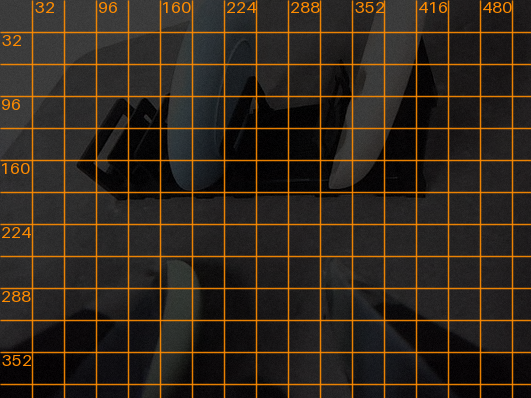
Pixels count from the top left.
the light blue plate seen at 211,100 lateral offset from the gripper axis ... left by 3.0 cm
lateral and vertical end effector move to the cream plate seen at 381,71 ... right by 8.1 cm, up by 4.6 cm
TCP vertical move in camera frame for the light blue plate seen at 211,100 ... up
